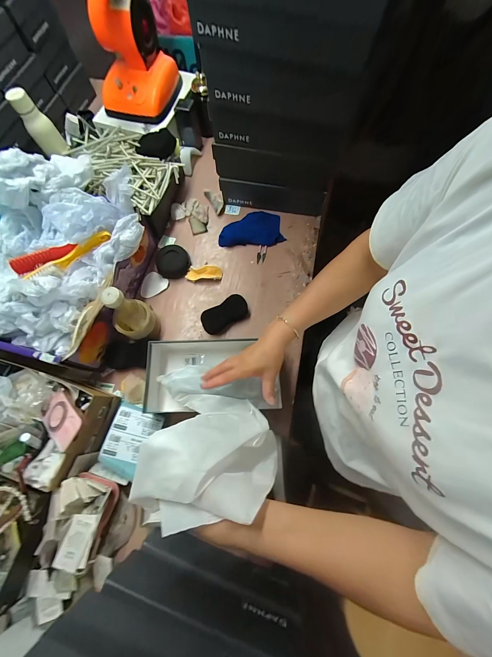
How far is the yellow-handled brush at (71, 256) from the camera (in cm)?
57.3
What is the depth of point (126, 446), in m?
0.547
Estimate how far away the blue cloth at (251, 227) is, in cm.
76.5
